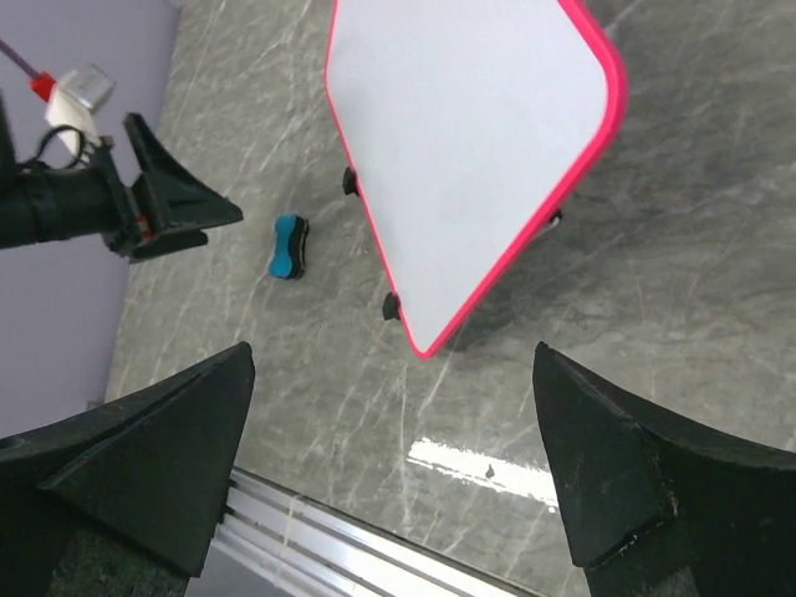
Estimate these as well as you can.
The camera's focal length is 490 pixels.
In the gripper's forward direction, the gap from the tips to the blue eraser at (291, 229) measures three hundred twenty-two millimetres.
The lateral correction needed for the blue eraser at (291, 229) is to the left.
